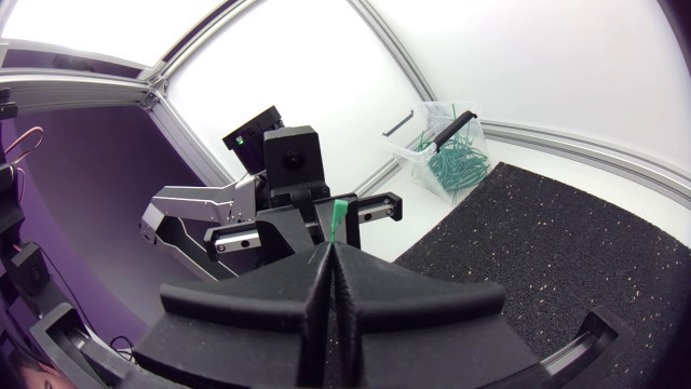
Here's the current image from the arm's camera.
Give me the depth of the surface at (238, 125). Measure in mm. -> Approximately 733 millimeters.
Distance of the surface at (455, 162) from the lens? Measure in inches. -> Approximately 18.9 inches.
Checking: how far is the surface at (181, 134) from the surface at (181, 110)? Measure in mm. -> Approximately 87 millimeters.
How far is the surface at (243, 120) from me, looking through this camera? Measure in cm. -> Approximately 73.2 centimeters.
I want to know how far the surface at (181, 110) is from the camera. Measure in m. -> Approximately 0.680 meters.
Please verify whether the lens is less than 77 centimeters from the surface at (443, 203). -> Yes.
